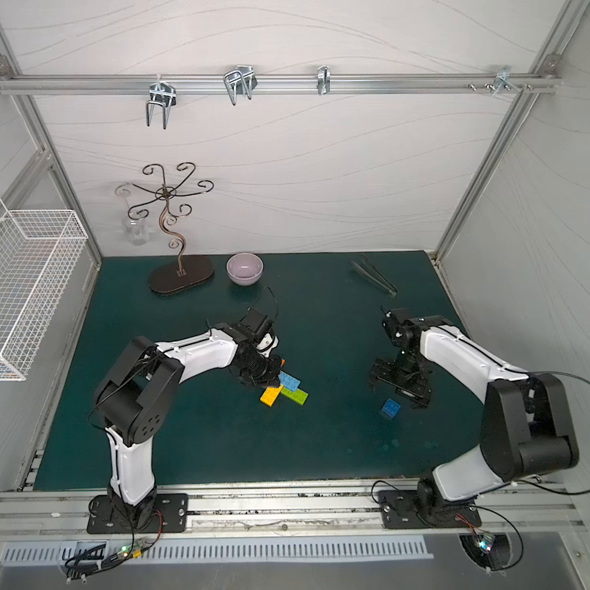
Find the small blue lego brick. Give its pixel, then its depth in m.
(391, 407), 0.886 m
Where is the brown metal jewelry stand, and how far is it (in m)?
(168, 280), 1.143 m
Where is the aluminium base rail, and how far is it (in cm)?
(348, 510), 77.2 cm
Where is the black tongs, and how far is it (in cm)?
(383, 282), 115.4 cm
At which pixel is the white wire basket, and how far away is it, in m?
(25, 263), 0.777 m
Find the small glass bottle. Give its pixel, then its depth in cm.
(136, 230), 99.6 cm
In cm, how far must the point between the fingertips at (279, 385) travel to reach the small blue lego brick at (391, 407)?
28.0
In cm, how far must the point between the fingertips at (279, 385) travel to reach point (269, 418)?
8.2
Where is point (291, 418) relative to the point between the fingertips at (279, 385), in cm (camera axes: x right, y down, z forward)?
2.9, 7.7, -1.7
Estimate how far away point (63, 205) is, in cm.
105.6
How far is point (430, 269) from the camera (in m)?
1.224
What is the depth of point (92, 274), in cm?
123.7
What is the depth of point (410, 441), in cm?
85.0
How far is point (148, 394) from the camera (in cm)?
49.7
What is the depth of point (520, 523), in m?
0.756
